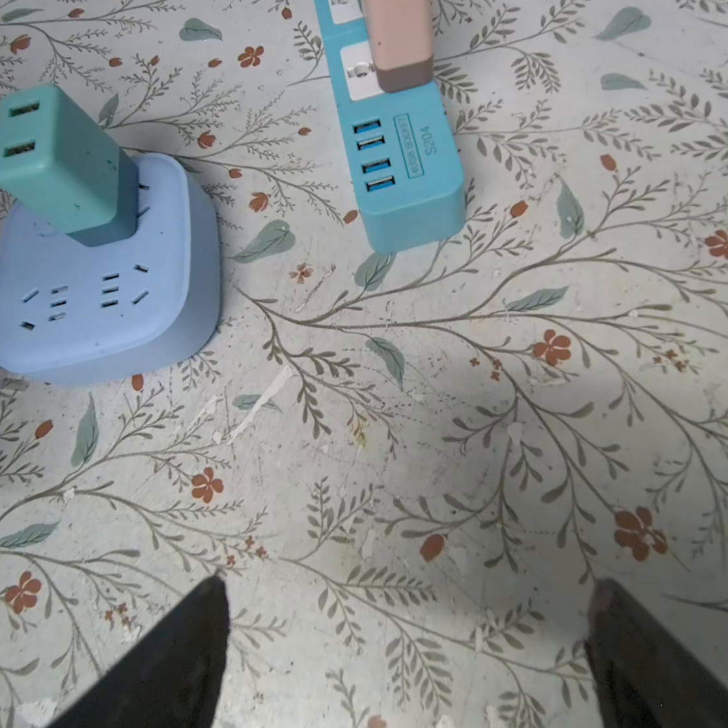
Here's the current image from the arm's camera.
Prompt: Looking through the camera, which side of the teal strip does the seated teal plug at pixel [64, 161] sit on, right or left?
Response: left

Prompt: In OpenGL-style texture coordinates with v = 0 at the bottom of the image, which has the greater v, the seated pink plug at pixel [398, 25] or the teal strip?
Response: the seated pink plug

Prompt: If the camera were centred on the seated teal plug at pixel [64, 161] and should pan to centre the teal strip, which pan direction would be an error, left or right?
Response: left

